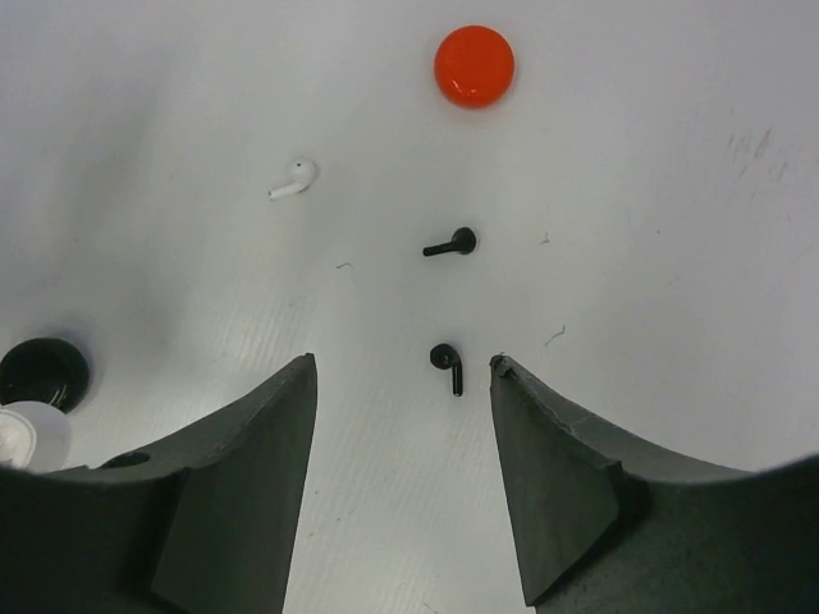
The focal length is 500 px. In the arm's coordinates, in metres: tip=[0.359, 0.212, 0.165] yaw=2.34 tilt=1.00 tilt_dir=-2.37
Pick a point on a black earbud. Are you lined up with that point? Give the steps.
Black earbud: at (444, 357)
Spot straight below the gripper: (406, 364)
Gap right in the picture: about 0.023 m
Gap up in the picture: about 0.003 m
Picture right, in the arm's axes = (cos(yaw), sin(yaw)) = (cos(2.34), sin(2.34)) = (-0.696, 0.718)
Picture up, in the arm's axes = (-sin(yaw), cos(yaw)) = (-0.718, -0.696)
Move = gap right * picture right + gap up * picture up = 0.023 * (-0.696, 0.718) + 0.003 * (-0.718, -0.696) = (-0.018, 0.014) m
Target = tip + move = (0.359, 0.212) + (-0.018, 0.014) = (0.341, 0.226) m
Length of the move = sqrt((-0.018)^2 + 0.014^2) = 0.023 m
Lined up (within 0.02 m)? 0.023 >= 0.02, so no
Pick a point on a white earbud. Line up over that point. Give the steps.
White earbud: at (302, 169)
Spot straight below the gripper: (406, 364)
Gap right in the picture: about -0.064 m
Gap up in the picture: about 0.119 m
Picture right, in the arm's axes = (cos(yaw), sin(yaw)) = (cos(2.34), sin(2.34)) = (-0.696, 0.718)
Picture up, in the arm's axes = (-sin(yaw), cos(yaw)) = (-0.718, -0.696)
Move = gap right * picture right + gap up * picture up = -0.064 * (-0.696, 0.718) + 0.119 * (-0.718, -0.696) = (-0.041, -0.129) m
Target = tip + move = (0.359, 0.212) + (-0.041, -0.129) = (0.318, 0.083) m
Length of the move = sqrt((-0.041)^2 + (-0.129)^2) = 0.135 m
Already lined up (within 0.02 m)? 0.135 >= 0.02, so no
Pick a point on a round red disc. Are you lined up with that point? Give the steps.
Round red disc: at (474, 58)
Spot straight below the gripper: (406, 364)
Gap right in the picture: about 0.041 m
Gap up in the picture: about 0.183 m
Picture right, in the arm's axes = (cos(yaw), sin(yaw)) = (cos(2.34), sin(2.34)) = (-0.696, 0.718)
Picture up, in the arm's axes = (-sin(yaw), cos(yaw)) = (-0.718, -0.696)
Move = gap right * picture right + gap up * picture up = 0.041 * (-0.696, 0.718) + 0.183 * (-0.718, -0.696) = (-0.160, -0.098) m
Target = tip + move = (0.359, 0.212) + (-0.160, -0.098) = (0.199, 0.114) m
Length of the move = sqrt((-0.160)^2 + (-0.098)^2) = 0.188 m
Lined up (within 0.02 m)? 0.188 >= 0.02, so no
